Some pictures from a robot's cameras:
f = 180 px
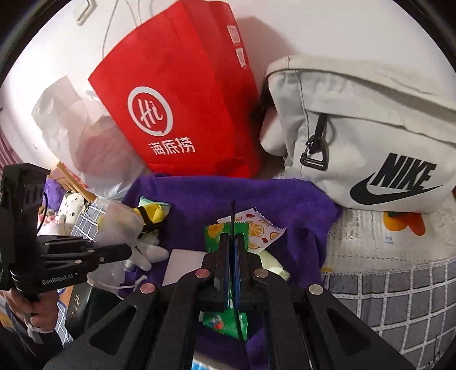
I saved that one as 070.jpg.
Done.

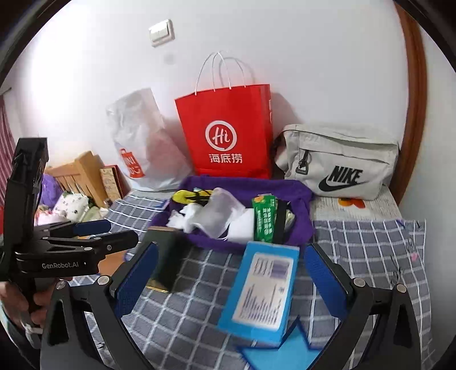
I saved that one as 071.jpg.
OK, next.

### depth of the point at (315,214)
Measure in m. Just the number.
0.386

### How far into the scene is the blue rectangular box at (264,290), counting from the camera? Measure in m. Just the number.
0.218

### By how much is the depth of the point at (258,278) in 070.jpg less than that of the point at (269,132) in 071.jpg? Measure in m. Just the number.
0.359

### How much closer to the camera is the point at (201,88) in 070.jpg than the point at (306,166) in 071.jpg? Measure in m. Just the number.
0.243

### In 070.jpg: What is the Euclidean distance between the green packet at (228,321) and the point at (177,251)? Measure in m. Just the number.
0.102

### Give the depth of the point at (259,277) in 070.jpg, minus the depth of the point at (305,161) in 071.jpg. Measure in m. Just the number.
-0.331

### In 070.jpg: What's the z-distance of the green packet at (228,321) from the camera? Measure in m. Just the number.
0.137

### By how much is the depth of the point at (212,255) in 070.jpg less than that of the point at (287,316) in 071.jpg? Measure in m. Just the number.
0.089

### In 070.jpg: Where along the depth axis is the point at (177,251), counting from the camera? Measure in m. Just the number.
0.197

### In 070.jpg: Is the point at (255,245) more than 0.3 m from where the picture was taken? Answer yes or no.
no

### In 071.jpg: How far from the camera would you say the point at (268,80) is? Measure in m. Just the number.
0.412

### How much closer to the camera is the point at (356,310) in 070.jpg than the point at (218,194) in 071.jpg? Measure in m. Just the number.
0.287

